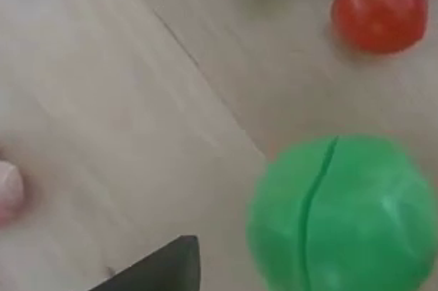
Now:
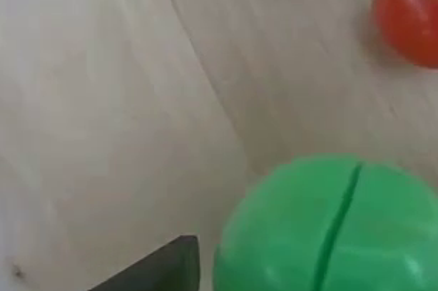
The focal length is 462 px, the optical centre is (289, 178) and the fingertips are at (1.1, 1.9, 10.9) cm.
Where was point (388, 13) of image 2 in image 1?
[343, 20]
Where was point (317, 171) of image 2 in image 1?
[305, 149]
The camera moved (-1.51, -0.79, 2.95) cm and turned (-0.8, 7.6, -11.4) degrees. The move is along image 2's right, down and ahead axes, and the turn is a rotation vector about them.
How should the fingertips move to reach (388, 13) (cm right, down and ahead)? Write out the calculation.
Match in image 1: (343, 20)
Lens distortion: small
Corrected for the turn = (343, 20) rotated by (0.8, -7.6, 11.4) degrees = (313, 22)
Parallax in x = 313 - 388 = -75 px
Pixels from centre = 313 - 289 = 24 px
Depth = (focal length * move right - pixels from centre * move ahead) / parallax = (462 * (-1.51) - 24 * 2.95) / (-75) = (-697.62 - 70.8) / (-75) = -768.42 / (-75) = 10.2 cm
Right of the camera = (x - centre x) * depth / focal length = (388 - 289) * 10.2 / 462 = 2.2 cm
Down from the camera = (y - centre y) * depth / focal length = (13 - 178) * 10.2 / 462 = -3.6 cm
From the fingertips = (right, down, depth) - fingertips = (2.2, -3.6, 10.2) - (1.1, 1.9, 10.9) = (1.1, -5.5, -0.7) cm
Between the fingers? no
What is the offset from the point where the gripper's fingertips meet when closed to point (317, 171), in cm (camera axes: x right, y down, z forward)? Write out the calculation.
Match in image 1: (305, 149)
Lens distortion: small
Corrected for the turn = (305, 149) rotated by (0.8, -7.6, 11.4) degrees = (250, 140)
Parallax in x = 250 - 317 = -67 px
Pixels from centre = 250 - 289 = -39 px
Depth = (focal length * move right - pixels from centre * move ahead) / parallax = (462 * (-1.51) - (-39) * 2.95) / (-67) = (-697.62 - (-115.05)) / (-67) = -582.57 / (-67) = 8.7 cm
Right of the camera = (x - centre x) * depth / focal length = (317 - 289) * 8.7 / 462 = 0.5 cm
Down from the camera = (y - centre y) * depth / focal length = (171 - 178) * 8.7 / 462 = -0.1 cm
From the fingertips = (right, down, depth) - fingertips = (0.5, -0.1, 8.7) - (1.1, 1.9, 10.9) = (-0.6, -2.0, -2.2) cm
Between the fingers? no
